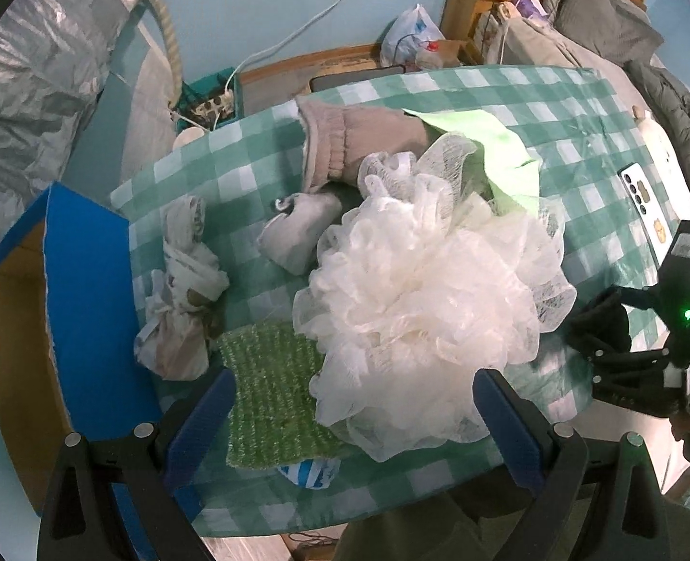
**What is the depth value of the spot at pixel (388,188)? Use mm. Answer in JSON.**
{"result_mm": 142}

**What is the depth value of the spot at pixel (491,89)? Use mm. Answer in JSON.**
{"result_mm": 250}

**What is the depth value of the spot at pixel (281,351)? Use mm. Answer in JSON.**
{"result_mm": 202}

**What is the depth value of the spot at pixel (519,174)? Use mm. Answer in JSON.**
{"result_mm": 189}

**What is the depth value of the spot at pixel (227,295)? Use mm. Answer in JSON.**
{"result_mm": 229}

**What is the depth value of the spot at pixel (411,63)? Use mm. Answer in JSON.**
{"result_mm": 891}

